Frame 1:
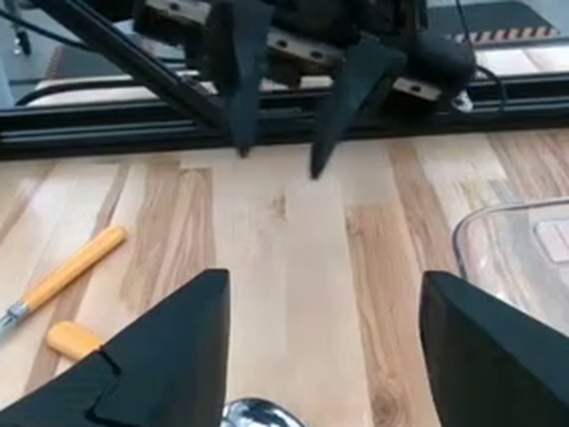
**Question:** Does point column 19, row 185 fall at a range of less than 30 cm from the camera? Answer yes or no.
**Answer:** no

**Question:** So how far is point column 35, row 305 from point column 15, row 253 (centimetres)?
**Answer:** It comes to 7.0 cm.

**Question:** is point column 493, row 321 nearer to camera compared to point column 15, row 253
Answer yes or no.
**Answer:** yes

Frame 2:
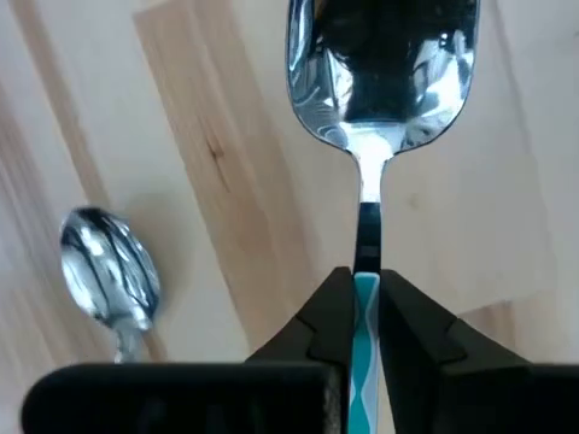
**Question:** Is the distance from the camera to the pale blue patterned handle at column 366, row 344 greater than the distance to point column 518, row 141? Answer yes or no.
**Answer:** no

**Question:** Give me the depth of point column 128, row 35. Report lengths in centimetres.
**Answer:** That's 15.4 cm.

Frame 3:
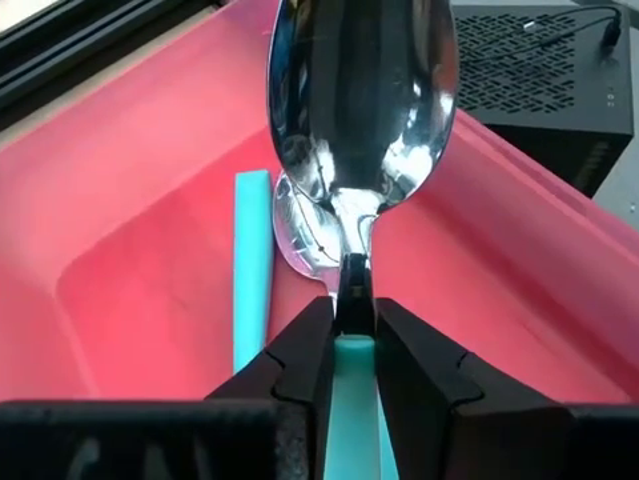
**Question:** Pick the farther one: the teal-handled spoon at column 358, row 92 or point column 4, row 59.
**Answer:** Point column 4, row 59, I'd say.

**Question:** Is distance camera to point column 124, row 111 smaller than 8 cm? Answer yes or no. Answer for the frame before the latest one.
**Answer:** no

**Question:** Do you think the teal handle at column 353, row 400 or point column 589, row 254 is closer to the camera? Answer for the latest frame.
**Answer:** The teal handle at column 353, row 400, it seems.

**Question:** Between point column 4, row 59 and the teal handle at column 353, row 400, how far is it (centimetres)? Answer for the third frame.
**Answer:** Approximately 35.6 cm.

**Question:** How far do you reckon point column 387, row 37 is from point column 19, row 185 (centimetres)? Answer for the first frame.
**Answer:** Just about 35.3 cm.

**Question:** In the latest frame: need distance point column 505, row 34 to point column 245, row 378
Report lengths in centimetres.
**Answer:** About 69.8 cm, straight-line.

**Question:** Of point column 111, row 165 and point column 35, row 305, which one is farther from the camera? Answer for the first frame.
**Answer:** Point column 111, row 165 is the more distant one.

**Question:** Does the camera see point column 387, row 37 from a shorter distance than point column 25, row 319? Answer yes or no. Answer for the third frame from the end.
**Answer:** yes

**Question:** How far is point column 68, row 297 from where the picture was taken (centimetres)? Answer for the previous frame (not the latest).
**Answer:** About 17.7 cm.

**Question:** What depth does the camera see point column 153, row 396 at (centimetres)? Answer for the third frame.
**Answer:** Depth: 18.6 cm.

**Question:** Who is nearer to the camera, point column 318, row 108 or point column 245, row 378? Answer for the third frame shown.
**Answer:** Point column 245, row 378 sits closer.

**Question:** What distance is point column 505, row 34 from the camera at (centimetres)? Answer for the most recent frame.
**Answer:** That's 62.2 cm.

